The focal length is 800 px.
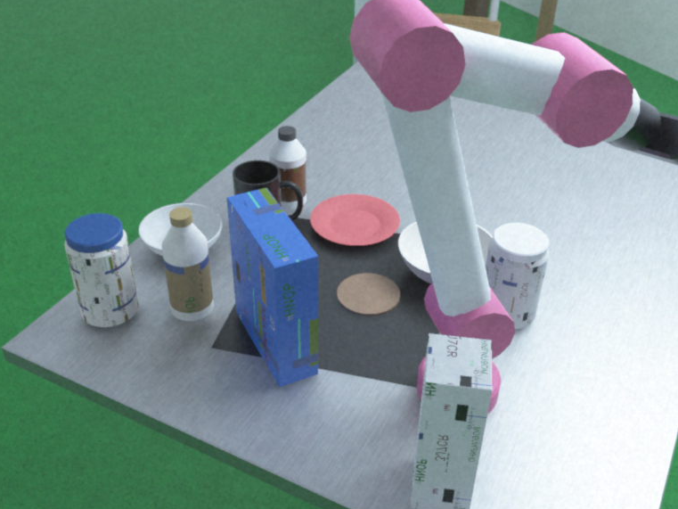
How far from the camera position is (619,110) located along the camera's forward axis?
0.752 m

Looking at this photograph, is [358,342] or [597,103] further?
[358,342]

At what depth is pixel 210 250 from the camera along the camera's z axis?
128.2 centimetres

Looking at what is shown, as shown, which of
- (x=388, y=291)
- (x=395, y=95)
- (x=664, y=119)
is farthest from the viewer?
(x=388, y=291)

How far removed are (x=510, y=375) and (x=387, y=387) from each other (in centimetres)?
16.7

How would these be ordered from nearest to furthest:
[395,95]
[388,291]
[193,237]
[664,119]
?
[395,95]
[664,119]
[193,237]
[388,291]

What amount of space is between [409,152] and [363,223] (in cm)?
56.6

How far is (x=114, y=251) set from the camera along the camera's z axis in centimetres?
106.7

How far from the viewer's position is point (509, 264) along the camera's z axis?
3.526 ft

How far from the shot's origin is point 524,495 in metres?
0.924

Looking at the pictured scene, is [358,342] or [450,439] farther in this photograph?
[358,342]

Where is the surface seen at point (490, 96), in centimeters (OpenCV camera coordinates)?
(14.0, -14.5, 73.9)

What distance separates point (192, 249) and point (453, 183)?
1.392 ft

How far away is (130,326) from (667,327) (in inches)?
30.26

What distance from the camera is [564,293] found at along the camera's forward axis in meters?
1.211

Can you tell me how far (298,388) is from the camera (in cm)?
105.0

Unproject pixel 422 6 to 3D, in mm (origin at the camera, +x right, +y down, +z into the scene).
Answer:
(76, -224, 725)

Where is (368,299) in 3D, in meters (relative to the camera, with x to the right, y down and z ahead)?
(0.043, 0.067, 1.185)

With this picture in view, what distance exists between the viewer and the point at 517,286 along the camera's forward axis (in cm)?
109.0

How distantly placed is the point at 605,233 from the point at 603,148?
0.294 m

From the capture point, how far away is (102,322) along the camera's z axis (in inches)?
44.21

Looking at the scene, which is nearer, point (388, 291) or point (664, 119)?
point (664, 119)

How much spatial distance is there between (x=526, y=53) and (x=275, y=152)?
65.4cm
